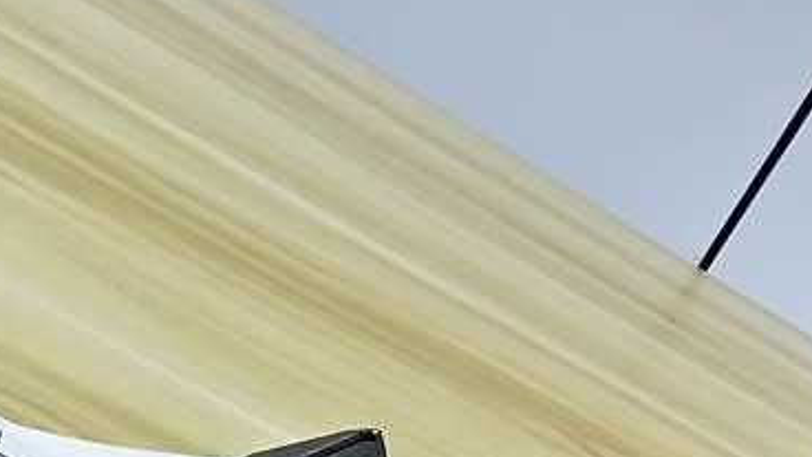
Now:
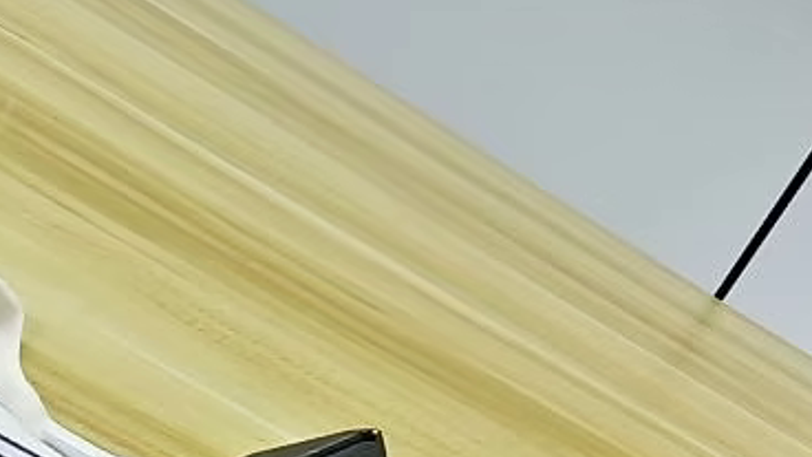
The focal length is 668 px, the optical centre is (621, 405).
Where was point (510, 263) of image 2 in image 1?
[478, 232]
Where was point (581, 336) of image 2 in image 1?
[549, 305]
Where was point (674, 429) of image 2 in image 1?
[641, 396]
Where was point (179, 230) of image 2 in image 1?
[117, 195]
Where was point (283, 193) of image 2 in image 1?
[234, 158]
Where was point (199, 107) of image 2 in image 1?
[149, 72]
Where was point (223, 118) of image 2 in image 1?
[174, 83]
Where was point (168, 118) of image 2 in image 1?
[114, 82]
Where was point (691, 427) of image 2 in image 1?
[661, 394]
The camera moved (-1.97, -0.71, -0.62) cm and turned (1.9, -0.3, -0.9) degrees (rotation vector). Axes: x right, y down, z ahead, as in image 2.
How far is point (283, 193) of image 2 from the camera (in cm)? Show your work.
In image 1: (234, 158)
Lens distortion: small
With the camera's turn undone = (234, 158) rotated by (-1.9, 0.3, 0.9) degrees = (247, 178)
Shift in x = 247 - 283 = -36 px
Pixels from centre = 247 - 621 = -374 px
Depth = (focal length * move right - pixels from centre * move ahead) / shift = (668 * (-1.97) - (-374) * (-0.62)) / (-36) = (-1315.96 - 231.88) / (-36) = -1547.84 / (-36) = 43.0 cm
